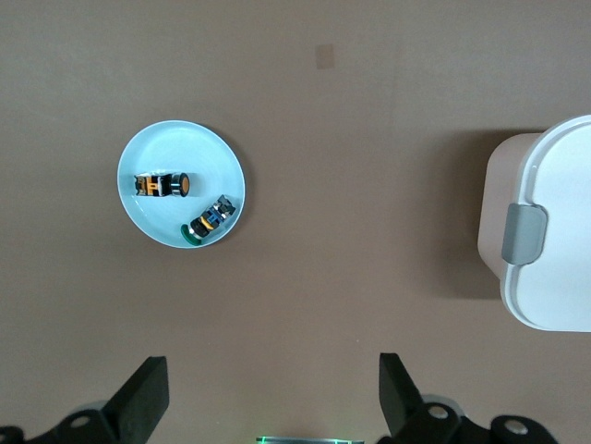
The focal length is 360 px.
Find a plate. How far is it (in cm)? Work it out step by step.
Pixel: (149, 217)
Edge pixels: (117, 184), (245, 184)
Span in pixels = 245 - 117 = 128 px
Actual span ≈ 18.7 cm
Depth = focal length × actual span / span in pixels = 360 × 18.7 / 128 = 52.6 cm
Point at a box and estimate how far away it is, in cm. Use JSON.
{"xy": [544, 241], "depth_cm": 36.7}
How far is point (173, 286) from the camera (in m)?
0.577
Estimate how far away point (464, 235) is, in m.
0.530
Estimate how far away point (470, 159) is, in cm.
49.9
